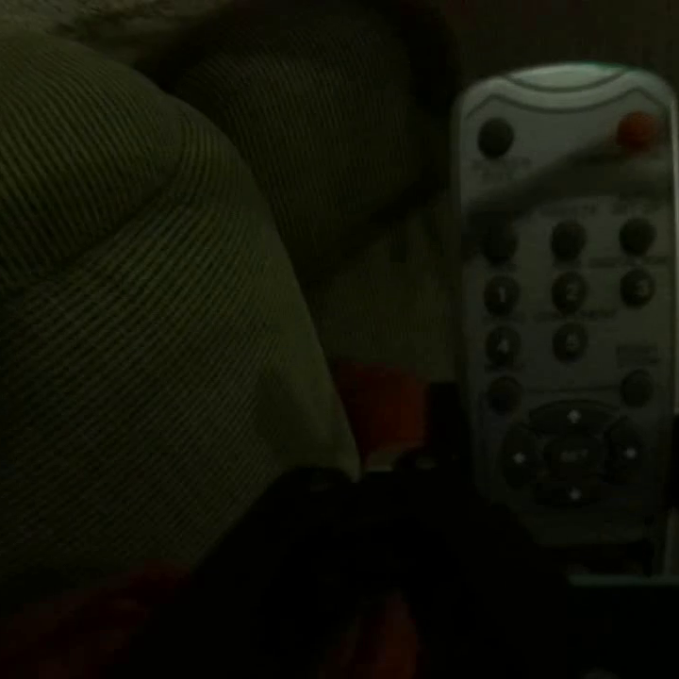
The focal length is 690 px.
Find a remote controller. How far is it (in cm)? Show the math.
Pixel: (567, 177)
Edges: (563, 64), (579, 544)
Size in pixels = √((579 - 563)² + (544 - 64)²) = 480 px
True size ≈ 9.9 cm
Depth = focal length · true size / size in pixels = 690 · 9.9 / 480 = 14.2 cm
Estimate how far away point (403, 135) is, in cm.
63.2
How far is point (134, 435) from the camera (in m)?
0.344
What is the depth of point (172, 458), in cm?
36.0
